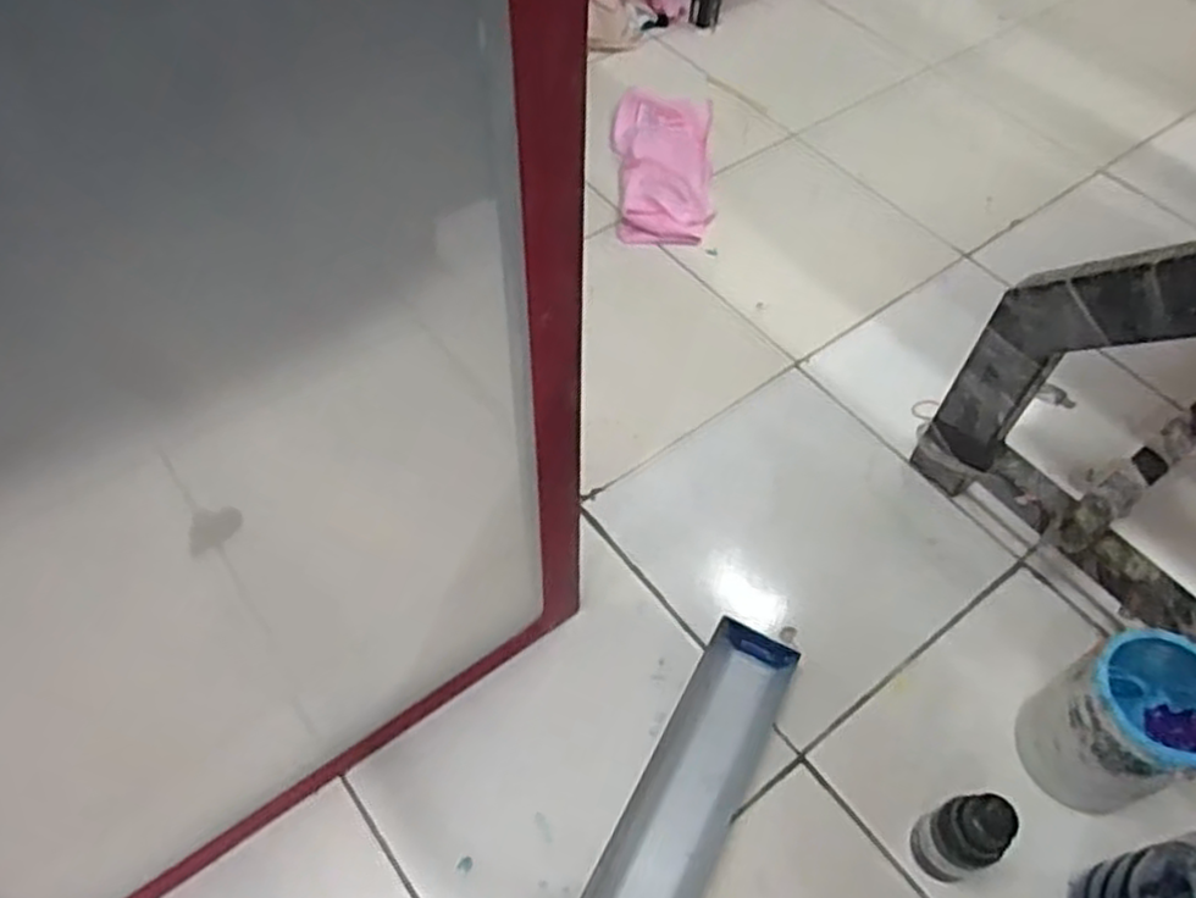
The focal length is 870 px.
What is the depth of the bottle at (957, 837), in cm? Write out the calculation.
Endpoints: (913, 859), (1016, 811)
True size ≈ 8.3 cm
Apparent size = √((1016 − 913)² + (859 − 811)²) = 114 px
Depth = focal length × true size ÷ apparent size = 870 × 8.3 ÷ 114 = 63.3 cm
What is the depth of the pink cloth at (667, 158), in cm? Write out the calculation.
Endpoints: (660, 96), (663, 245)
True size ≈ 18.9 cm
Apparent size = √((663 − 660)² + (245 − 96)²) = 149 px
Depth = focal length × true size ÷ apparent size = 870 × 18.9 ÷ 149 = 110.4 cm
